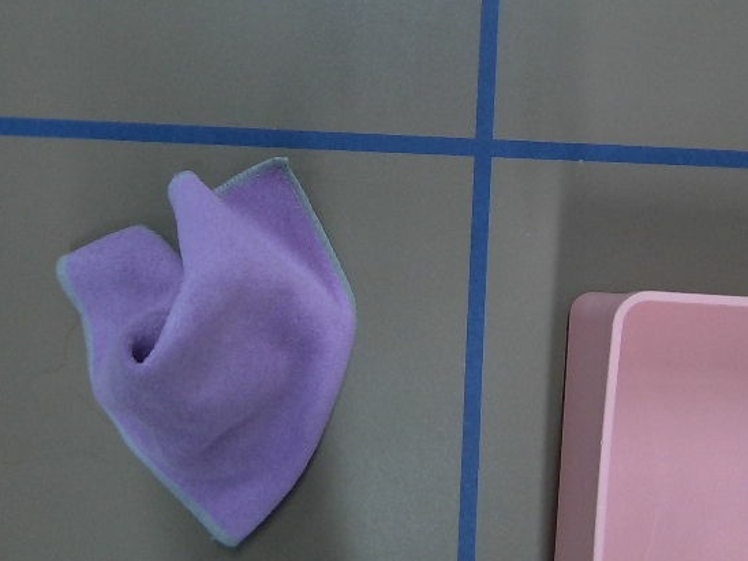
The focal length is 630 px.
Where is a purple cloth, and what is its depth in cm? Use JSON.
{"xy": [221, 358], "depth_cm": 29.9}
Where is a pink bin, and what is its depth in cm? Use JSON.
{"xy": [735, 437], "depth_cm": 37.2}
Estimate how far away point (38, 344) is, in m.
0.35
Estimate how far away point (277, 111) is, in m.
0.35
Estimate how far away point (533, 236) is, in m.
0.36
